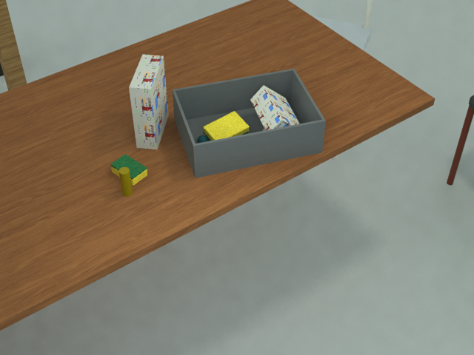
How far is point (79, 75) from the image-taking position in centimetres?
233.4

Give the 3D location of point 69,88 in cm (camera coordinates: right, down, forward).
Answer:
(-54.0, -28.7, 228.2)

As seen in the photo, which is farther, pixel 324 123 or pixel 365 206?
pixel 365 206

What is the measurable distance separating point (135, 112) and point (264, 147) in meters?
0.373

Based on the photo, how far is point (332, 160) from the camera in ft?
10.514

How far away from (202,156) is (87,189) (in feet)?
1.082

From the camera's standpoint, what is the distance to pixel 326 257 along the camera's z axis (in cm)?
279.9

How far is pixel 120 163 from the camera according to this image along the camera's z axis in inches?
78.01

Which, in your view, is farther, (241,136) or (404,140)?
(404,140)

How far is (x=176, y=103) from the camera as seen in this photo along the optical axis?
2047 millimetres

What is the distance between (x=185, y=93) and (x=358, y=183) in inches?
48.97

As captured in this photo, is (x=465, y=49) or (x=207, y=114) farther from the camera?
(x=465, y=49)

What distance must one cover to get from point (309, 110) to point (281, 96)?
0.384 feet

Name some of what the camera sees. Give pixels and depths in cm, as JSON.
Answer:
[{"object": "sponge", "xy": [133, 167], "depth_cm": 197.1}]

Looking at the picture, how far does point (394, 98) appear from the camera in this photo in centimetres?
224.5

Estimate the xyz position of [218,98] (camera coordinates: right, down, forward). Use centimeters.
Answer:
(-5.5, -23.8, 214.4)

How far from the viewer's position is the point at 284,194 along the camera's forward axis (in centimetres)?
304.9

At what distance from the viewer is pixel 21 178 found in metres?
1.982
